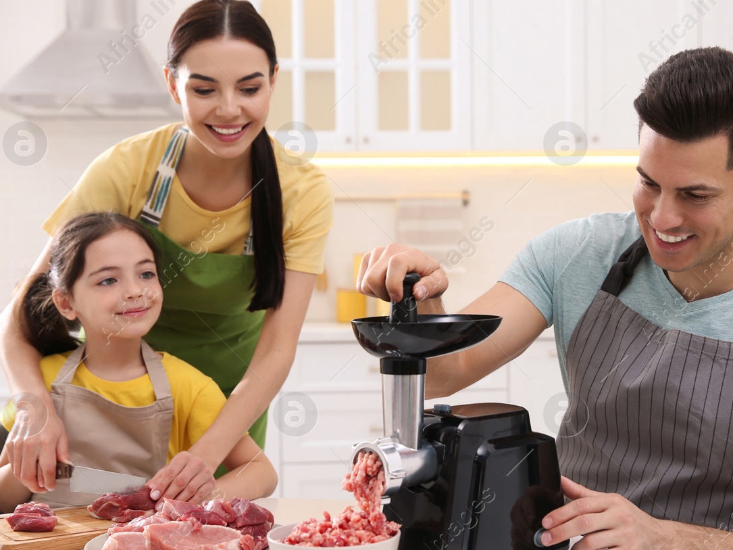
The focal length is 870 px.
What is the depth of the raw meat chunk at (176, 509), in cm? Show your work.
Edges: (158, 503), (201, 511)
True span ≈ 5.7 cm
Span in pixels = √((201 - 158)² + (511 - 503)²) = 44 px
Distance = focal length × true span / span in pixels = 870 × 5.7 / 44 = 112.7 cm
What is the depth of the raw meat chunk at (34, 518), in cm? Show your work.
Edges: (5, 518), (57, 518)
True span ≈ 7.1 cm
Span in pixels = 57 - 5 = 52 px
Distance = focal length × true span / span in pixels = 870 × 7.1 / 52 = 118.8 cm
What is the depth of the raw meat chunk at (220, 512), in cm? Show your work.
Edges: (205, 514), (236, 514)
True span ≈ 4.2 cm
Span in pixels = 236 - 205 = 31 px
Distance = focal length × true span / span in pixels = 870 × 4.2 / 31 = 117.9 cm
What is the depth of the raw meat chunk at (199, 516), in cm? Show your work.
Edges: (177, 518), (227, 524)
True span ≈ 6.6 cm
Span in pixels = √((227 - 177)² + (524 - 518)²) = 50 px
Distance = focal length × true span / span in pixels = 870 × 6.6 / 50 = 114.8 cm
